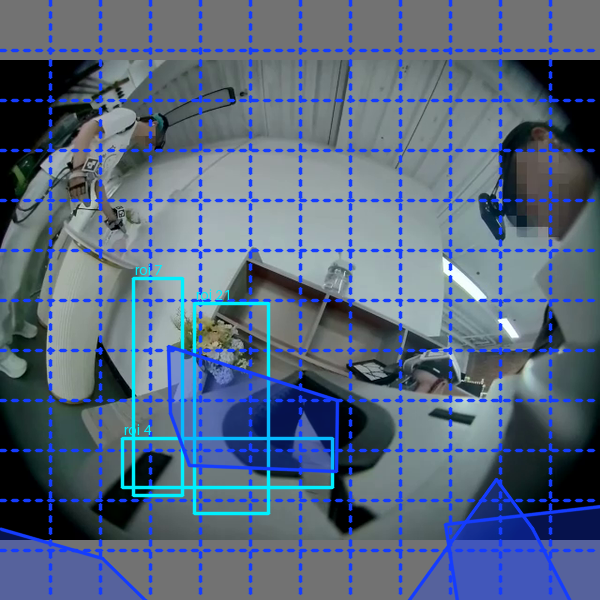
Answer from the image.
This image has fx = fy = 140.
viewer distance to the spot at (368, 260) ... 63.6 centimetres
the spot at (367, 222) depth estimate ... 69.7 centimetres
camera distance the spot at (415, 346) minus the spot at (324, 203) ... -19.7 centimetres
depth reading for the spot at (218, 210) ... 68.9 centimetres
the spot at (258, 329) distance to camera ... 54.0 centimetres
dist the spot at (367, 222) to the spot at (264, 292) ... 68.1 centimetres
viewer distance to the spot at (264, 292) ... 57.5 centimetres
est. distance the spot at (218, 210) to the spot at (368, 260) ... 89.4 centimetres
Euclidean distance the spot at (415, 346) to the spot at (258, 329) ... 69.2 centimetres
